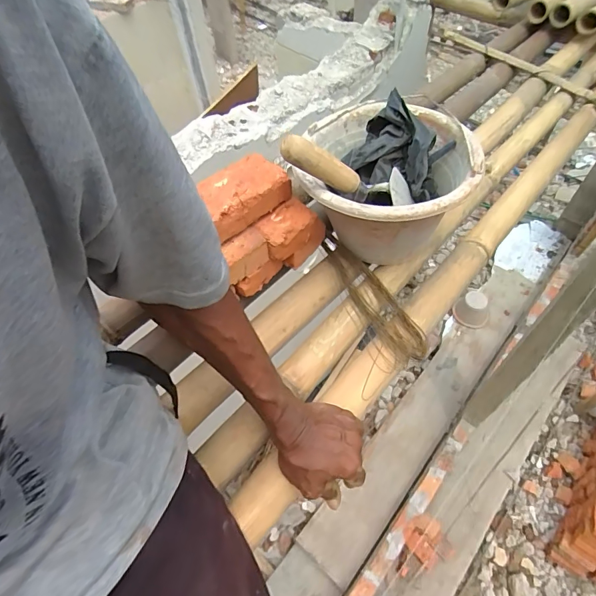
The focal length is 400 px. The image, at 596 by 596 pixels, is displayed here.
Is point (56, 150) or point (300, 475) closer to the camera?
point (56, 150)

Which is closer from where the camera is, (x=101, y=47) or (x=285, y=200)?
(x=101, y=47)

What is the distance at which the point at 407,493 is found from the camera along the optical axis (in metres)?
2.25

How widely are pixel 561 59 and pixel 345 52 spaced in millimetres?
678

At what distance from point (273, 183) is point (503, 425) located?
230.2 cm

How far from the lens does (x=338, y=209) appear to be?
487 mm

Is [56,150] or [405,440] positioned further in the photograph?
[405,440]

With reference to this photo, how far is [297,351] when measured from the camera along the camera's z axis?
1.858 feet

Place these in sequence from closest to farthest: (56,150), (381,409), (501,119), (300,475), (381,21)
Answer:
1. (56,150)
2. (300,475)
3. (501,119)
4. (381,21)
5. (381,409)

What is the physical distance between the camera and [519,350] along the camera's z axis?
1.68 meters

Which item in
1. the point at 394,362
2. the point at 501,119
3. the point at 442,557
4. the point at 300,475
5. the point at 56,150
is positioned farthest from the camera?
the point at 442,557

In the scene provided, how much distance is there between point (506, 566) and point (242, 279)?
8.595 ft

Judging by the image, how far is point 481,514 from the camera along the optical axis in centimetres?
232.7

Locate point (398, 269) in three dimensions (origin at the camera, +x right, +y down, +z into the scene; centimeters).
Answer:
(16.1, -4.8, 62.2)

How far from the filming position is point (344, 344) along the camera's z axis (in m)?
0.56

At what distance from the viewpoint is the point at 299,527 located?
2.40m

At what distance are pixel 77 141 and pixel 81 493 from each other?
11.17 inches

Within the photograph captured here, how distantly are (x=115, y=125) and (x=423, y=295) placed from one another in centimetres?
48.6

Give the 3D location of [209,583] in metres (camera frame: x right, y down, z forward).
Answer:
(-0.072, 0.238, 0.371)

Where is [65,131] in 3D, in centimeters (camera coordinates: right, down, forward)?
(-9.6, -7.0, 17.3)

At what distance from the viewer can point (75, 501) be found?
34.1cm

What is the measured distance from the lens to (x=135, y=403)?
1.314 ft

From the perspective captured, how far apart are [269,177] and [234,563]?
43.0cm
